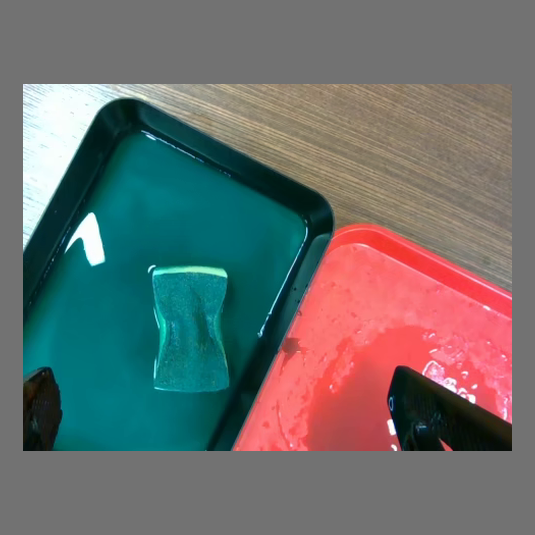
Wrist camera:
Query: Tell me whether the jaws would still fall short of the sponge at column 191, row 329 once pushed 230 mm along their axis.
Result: no
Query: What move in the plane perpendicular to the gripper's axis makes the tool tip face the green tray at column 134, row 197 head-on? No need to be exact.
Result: left 72 mm, then up 7 mm
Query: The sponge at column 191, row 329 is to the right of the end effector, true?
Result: no
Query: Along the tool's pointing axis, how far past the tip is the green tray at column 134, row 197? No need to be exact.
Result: 190 mm
